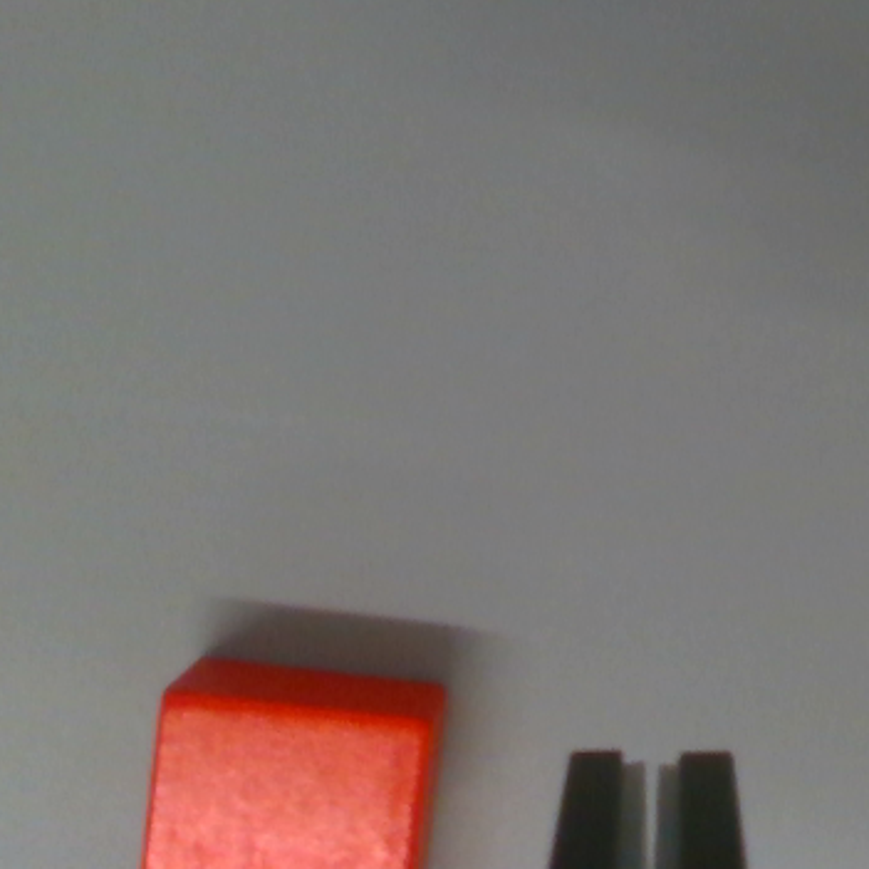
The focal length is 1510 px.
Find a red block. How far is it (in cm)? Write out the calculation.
Pixel: (285, 768)
Edges: (157, 760), (430, 792)
Apparent size = sqrt((430 - 157)^2 + (792 - 760)^2) = 275 px
Real size ≈ 4.4 cm
Distance from the camera = focal length * real size / apparent size = 1510 * 4.4 / 275 = 24.2 cm
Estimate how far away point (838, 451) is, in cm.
26.8
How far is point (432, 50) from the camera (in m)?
0.27
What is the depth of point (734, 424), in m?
0.27
